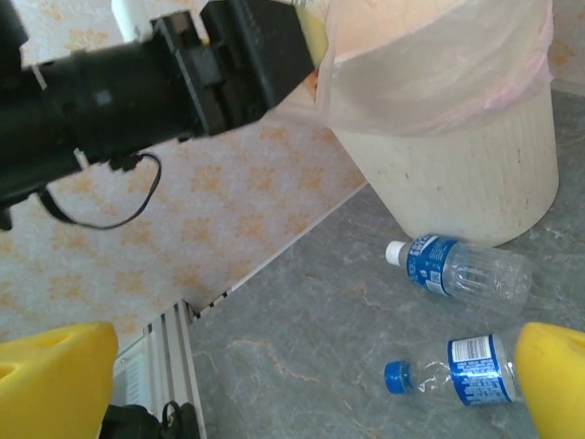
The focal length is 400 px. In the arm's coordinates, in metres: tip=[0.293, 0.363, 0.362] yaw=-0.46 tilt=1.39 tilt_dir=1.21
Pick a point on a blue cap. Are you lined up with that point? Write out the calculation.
Blue cap: pixel (396, 372)
Where the gripper would land if lowered straight down: below the picture
Error right in the picture ≈ -0.072 m
Error up in the picture ≈ 0.148 m
Picture right, in the arm's axes = (cos(yaw), sin(yaw)) = (cos(-0.46), sin(-0.46)) = (0.896, -0.444)
Picture up, in the arm's axes = (-sin(yaw), cos(yaw)) = (0.444, 0.896)
Move = error right · picture right + error up · picture up = -0.072 · (0.896, -0.444) + 0.148 · (0.444, 0.896) = (0.001, 0.165) m
Target = tip + move = (0.293, 0.363) + (0.001, 0.165) = (0.294, 0.528) m
Length of the move = √(0.001² + 0.165²) = 0.165 m
Lined up (within 0.02 m)? 0.165 ≥ 0.02, so no
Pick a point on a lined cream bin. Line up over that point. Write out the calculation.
Lined cream bin: pixel (478, 183)
Where the gripper would land if lowered straight down: below the picture
Error right in the picture ≈ 0.069 m
Error up in the picture ≈ 0.274 m
Picture right, in the arm's axes = (cos(yaw), sin(yaw)) = (cos(-0.46), sin(-0.46)) = (0.896, -0.444)
Picture up, in the arm's axes = (-sin(yaw), cos(yaw)) = (0.444, 0.896)
Move = error right · picture right + error up · picture up = 0.069 · (0.896, -0.444) + 0.274 · (0.444, 0.896) = (0.183, 0.215) m
Target = tip + move = (0.293, 0.363) + (0.183, 0.215) = (0.476, 0.578) m
Length of the move = √(0.183² + 0.215²) = 0.282 m
Lined up before the move (within 0.02 m)? 0.282 ≥ 0.02, so no
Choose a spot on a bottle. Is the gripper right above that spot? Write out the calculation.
Bottle: pixel (487, 277)
Where the gripper would land if lowered straight down: below the picture
Error right in the picture ≈ 0.042 m
Error up in the picture ≈ 0.213 m
Picture right, in the arm's axes = (cos(yaw), sin(yaw)) = (cos(-0.46), sin(-0.46)) = (0.896, -0.444)
Picture up, in the arm's axes = (-sin(yaw), cos(yaw)) = (0.444, 0.896)
Move = error right · picture right + error up · picture up = 0.042 · (0.896, -0.444) + 0.213 · (0.444, 0.896) = (0.132, 0.172) m
Target = tip + move = (0.293, 0.363) + (0.132, 0.172) = (0.425, 0.535) m
Length of the move = √(0.132² + 0.172²) = 0.217 m
Lined up (within 0.02 m)? 0.217 ≥ 0.02, so no
